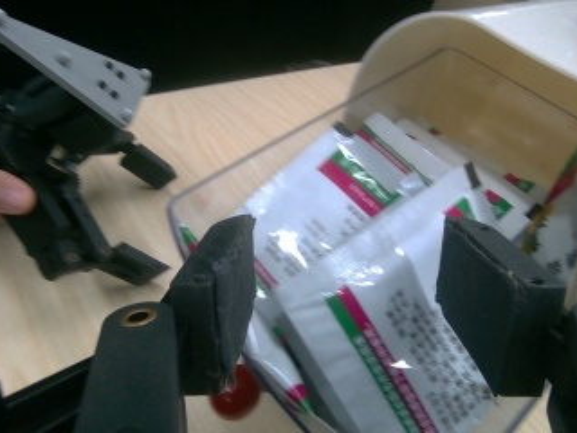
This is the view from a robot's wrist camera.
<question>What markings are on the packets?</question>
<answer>They have green and pinkish-red stripes and dark printed characters on a silvery white background.</answer>
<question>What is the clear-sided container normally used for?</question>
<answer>It is used for holding and storing small items.</answer>
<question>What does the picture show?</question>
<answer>A gripper's dark jaws are over a clear-sided container of shiny packets on a wooden table, with another black gripper and part of a finger at the left.</answer>
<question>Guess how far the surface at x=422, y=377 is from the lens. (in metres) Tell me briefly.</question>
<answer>That's 0.101 m.</answer>
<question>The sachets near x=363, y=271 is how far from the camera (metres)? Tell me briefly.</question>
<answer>Around 0.105 m.</answer>
